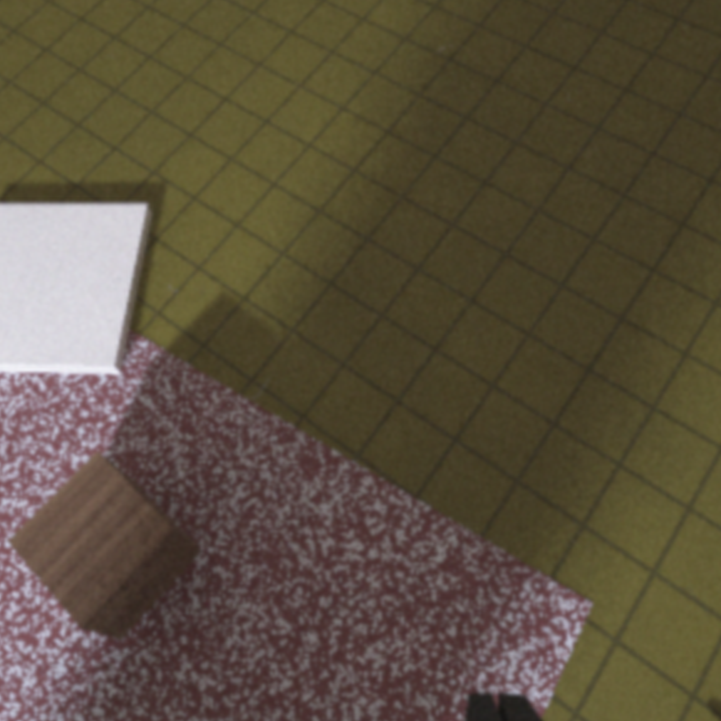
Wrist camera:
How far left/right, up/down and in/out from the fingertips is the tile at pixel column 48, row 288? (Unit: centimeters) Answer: Left by 13.4 centimeters, then up by 2.3 centimeters, then forward by 19.9 centimeters
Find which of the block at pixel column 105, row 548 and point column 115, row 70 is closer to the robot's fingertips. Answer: The block at pixel column 105, row 548
